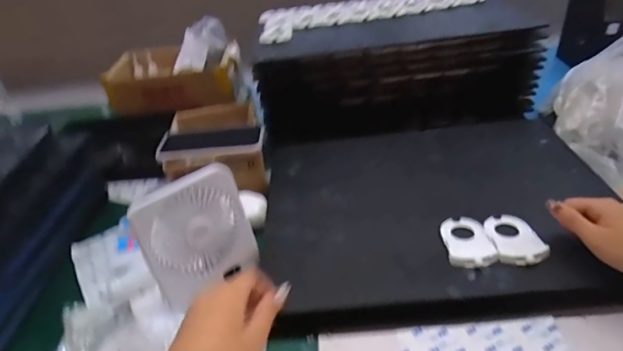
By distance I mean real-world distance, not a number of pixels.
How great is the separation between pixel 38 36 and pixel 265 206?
3.065ft

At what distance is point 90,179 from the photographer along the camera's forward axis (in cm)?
72.3

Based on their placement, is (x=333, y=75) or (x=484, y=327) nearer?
(x=484, y=327)

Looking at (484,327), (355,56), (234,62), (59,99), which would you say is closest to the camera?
(484,327)

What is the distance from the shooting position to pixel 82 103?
1.255 meters

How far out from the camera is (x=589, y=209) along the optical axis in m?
0.457

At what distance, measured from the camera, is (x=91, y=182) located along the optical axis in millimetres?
724

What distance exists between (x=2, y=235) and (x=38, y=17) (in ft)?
2.787

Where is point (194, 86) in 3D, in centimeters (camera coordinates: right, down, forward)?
(-25.1, -19.2, 88.0)

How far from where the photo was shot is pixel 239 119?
788mm

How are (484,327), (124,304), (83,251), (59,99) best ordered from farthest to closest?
1. (59,99)
2. (83,251)
3. (124,304)
4. (484,327)

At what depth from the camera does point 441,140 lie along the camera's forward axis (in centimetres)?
64.1

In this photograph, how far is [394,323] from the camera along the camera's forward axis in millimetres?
474

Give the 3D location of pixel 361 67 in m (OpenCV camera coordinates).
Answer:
(0.086, -0.185, 0.700)

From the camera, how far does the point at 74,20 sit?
113.9 cm

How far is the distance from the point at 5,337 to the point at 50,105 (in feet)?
3.015

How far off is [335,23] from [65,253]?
0.621m

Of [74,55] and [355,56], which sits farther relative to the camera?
[74,55]

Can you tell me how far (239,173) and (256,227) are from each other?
0.318 feet

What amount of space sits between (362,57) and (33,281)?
58.7 centimetres

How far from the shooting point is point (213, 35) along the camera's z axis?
96.0cm

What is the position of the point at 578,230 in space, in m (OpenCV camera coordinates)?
(0.293, 0.060, 0.448)

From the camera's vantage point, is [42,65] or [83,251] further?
[42,65]
